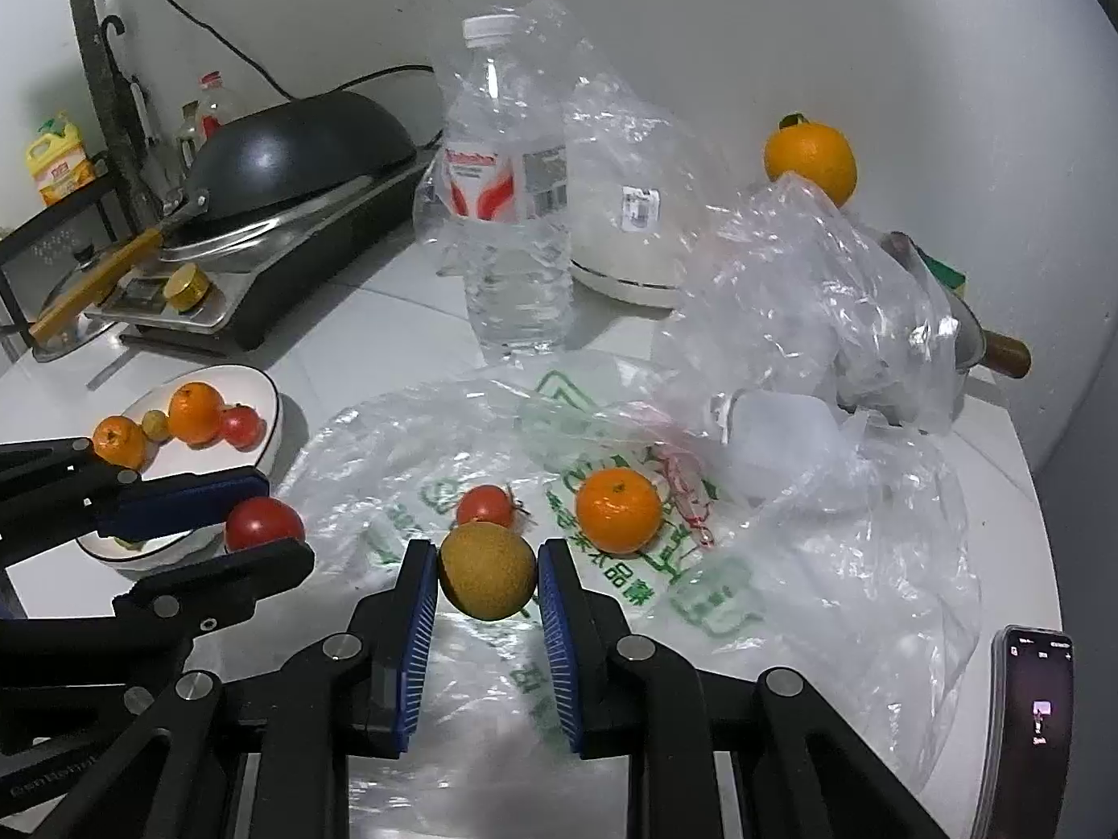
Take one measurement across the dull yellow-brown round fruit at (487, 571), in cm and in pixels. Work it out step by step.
Physical size ≈ 2.5 cm
Edges: (487, 522), (487, 620)
Size in pixels = 620 − 522 = 98 px
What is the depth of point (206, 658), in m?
0.199
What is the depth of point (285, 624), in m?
0.213
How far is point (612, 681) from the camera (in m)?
0.074
